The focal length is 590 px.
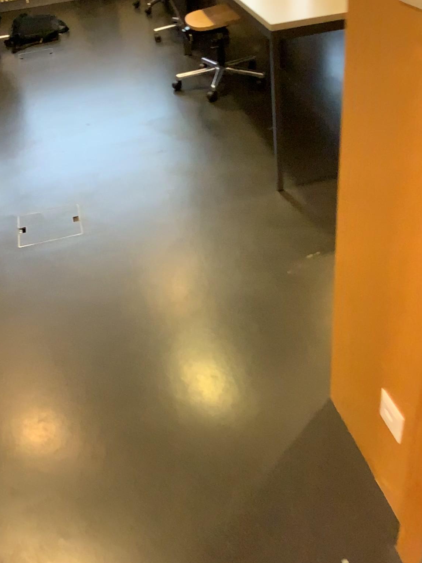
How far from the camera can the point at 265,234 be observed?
2.47 m

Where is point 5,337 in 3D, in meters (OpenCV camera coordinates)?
(-0.73, 0.20, 2.12)

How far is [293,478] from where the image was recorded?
5.08ft

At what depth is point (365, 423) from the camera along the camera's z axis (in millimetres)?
1486

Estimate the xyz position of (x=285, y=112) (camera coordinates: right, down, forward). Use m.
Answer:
(0.43, -0.98, 3.43)

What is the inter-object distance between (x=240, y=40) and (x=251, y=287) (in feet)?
9.12

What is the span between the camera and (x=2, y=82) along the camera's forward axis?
14.6ft

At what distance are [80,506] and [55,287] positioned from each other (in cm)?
100

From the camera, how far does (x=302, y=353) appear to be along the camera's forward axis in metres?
1.90

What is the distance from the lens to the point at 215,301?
84.8 inches

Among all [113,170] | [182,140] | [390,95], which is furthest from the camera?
[182,140]

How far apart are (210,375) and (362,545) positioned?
0.68 metres

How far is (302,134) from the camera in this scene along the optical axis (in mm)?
3170

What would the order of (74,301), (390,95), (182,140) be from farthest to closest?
(182,140) → (74,301) → (390,95)

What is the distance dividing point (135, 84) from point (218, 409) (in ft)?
9.72

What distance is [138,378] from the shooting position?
1890mm

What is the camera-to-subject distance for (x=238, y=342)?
77.7 inches

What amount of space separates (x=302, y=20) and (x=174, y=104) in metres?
1.48

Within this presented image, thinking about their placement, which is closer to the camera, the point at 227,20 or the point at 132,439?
the point at 132,439

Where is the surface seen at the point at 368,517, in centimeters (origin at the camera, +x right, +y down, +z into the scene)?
(39, 58, 144)

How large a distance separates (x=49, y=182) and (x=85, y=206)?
0.37m

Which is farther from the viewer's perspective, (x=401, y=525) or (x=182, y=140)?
(x=182, y=140)
